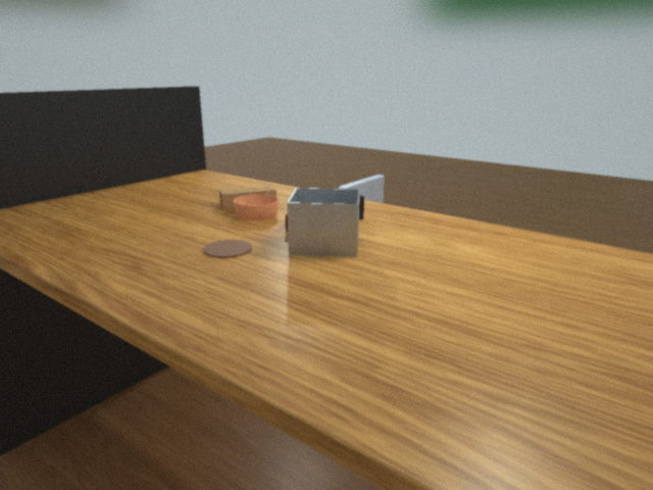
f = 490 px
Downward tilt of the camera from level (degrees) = 20
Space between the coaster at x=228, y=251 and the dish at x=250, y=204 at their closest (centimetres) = 13.6
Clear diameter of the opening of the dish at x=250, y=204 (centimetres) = 9.9
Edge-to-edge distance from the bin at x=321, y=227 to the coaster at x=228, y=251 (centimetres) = 7.2
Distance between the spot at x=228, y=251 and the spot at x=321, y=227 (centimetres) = 17.9
